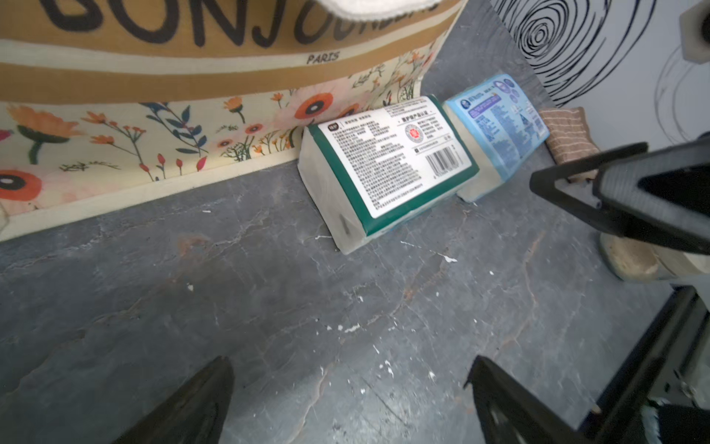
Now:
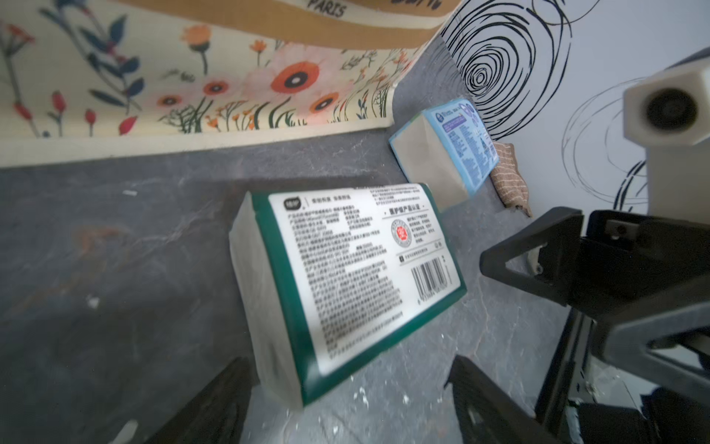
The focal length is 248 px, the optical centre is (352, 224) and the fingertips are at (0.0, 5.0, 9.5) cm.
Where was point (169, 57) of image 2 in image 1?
[219, 120]
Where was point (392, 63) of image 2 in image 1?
[405, 64]
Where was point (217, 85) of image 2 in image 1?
[254, 126]
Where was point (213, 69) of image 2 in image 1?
[249, 119]
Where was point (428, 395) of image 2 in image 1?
[454, 375]
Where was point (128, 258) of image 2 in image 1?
[208, 257]
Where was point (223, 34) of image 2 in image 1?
[250, 98]
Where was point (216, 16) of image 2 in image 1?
[242, 90]
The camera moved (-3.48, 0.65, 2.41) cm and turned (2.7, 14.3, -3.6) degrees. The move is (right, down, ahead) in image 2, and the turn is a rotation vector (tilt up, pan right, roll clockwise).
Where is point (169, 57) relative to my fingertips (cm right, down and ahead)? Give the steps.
Match in image 1: (219, 120)
Lens distortion: small
Corrected for the turn = (219, 120) rotated by (-2.7, -14.3, 3.6) degrees = (137, 104)
Parallax in y = 104 - 57 = 47 px
Pixels from centre = 104 - 224 = -120 px
Depth = (focal length · move down - pixels from centre · move ahead) / parallax = (248 · 0.65 - (-120) · 2.41) / 47 = (161.2 - (-289.2)) / 47 = 450.4 / 47 = 9.6 cm
Right of the camera ≈ -7.0 cm
Down from the camera ≈ -6.0 cm
Offset = (right, down, depth) - fingertips = (-7.0, -6.0, 9.6) - (0.0, 5.0, 9.5) = (-7.0, -11.0, 0.1) cm
If I closed now, would that point be between the fingertips? no
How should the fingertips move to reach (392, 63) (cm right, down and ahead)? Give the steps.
Match in image 1: (405, 64)
Lens distortion: small
Corrected for the turn = (405, 64) rotated by (-2.7, -14.3, 3.6) degrees = (351, 85)
Parallax in x = 351 - 392 = -41 px
Pixels from centre = 351 - 352 = -1 px
Depth = (focal length · move right - pixels from centre · move ahead) / parallax = (248 · (-3.48) - (-1) · 2.41) / (-41) = (-863.04 - (-2.41)) / (-41) = -860.63 / (-41) = 21.0 cm
Right of the camera ≈ 3.4 cm
Down from the camera ≈ -12.8 cm
Offset = (right, down, depth) - fingertips = (3.4, -12.8, 21.0) - (0.0, 5.0, 9.5) = (3.4, -17.8, 11.5) cm
If I closed now, would that point be between the fingertips? no
